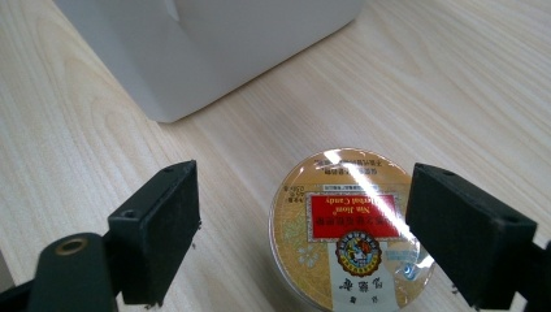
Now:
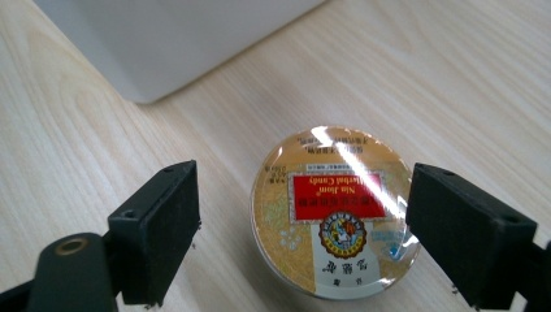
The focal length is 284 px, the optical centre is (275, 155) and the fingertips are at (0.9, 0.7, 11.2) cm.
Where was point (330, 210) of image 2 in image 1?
[346, 229]
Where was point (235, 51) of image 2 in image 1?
[254, 75]
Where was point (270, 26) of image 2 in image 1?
[287, 52]
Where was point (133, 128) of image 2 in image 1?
[157, 147]
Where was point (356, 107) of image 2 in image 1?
[369, 129]
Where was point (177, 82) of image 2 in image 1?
[199, 104]
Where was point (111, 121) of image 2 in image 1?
[137, 140]
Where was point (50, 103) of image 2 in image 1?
[82, 123]
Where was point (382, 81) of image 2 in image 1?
[394, 104]
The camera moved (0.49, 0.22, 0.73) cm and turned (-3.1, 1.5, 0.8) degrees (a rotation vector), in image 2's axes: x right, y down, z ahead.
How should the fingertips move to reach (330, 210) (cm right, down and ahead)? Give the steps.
In image 1: (346, 229)
Lens distortion: small
Corrected for the turn = (346, 229) rotated by (3.1, -1.5, -0.8) degrees = (338, 211)
Shift in x = 338 − 330 = 8 px, too small to triangulate
Depth by eye ≈ 11.0 cm
Right of the camera = (x − centre x) × depth ÷ focal length = (330 − 275) × 11.0 ÷ 284 = 2.1 cm
Down from the camera = (y − centre y) × depth ÷ focal length = (210 − 155) × 11.0 ÷ 284 = 2.1 cm
From the fingertips = (right, down, depth) − fingertips = (2.1, 2.1, 11.0) − (0.9, 0.7, 11.2) = (1.2, 1.4, -0.2) cm
Between the fingers? maybe
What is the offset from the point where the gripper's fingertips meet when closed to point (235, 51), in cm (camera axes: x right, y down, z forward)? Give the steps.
In image 1: (254, 75)
Lens distortion: small, but there's too little parallax to triangulate reliably
Depth by eye ≈ 15.9 cm
Right of the camera = (x − centre x) × depth ÷ focal length = (235 − 275) × 15.9 ÷ 284 = -2.2 cm
Down from the camera = (y − centre y) × depth ÷ focal length = (51 − 155) × 15.9 ÷ 284 = -5.8 cm
From the fingertips = (right, down, depth) − fingertips = (-2.2, -5.8, 15.9) − (0.9, 0.7, 11.2) = (-3.1, -6.5, 4.7) cm
Between the fingers? no
